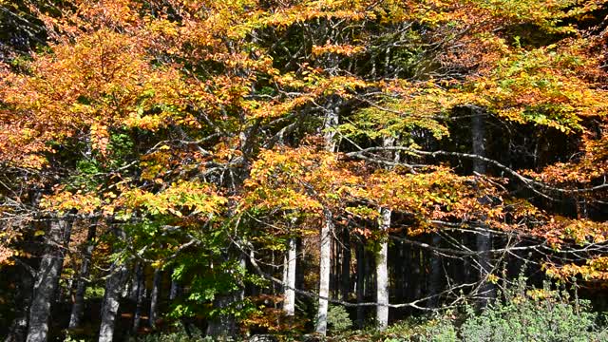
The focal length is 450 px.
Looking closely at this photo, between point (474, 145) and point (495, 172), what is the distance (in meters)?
6.86

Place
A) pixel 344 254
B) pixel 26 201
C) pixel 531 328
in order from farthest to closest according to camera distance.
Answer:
pixel 344 254, pixel 26 201, pixel 531 328

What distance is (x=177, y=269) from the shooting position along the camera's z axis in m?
9.73

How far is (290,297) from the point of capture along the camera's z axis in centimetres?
1652

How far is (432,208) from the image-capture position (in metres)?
12.8

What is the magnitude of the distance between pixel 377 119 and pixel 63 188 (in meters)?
6.73

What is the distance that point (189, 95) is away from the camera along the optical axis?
8211 millimetres

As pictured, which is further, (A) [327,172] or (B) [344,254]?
(B) [344,254]

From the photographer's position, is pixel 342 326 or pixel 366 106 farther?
pixel 342 326

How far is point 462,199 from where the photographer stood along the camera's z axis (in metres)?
9.27

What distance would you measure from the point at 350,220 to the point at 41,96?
6.36m

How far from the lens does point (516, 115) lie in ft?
28.5

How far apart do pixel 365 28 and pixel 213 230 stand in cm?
652

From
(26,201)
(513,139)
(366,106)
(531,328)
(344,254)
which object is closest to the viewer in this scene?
(531,328)

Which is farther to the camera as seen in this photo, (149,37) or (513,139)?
(513,139)

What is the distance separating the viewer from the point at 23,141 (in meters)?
8.03

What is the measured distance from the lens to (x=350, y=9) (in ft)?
28.6

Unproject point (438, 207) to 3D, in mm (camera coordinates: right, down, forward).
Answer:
(2868, 780, 9641)

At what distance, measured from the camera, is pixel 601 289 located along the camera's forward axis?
16.1 m

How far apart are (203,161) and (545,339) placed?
6.84m

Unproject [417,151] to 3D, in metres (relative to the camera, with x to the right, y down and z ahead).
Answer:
(2.28, -0.39, 9.09)

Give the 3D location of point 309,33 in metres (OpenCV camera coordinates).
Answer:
(0.12, -3.08, 10.13)

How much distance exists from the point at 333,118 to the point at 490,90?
407 centimetres
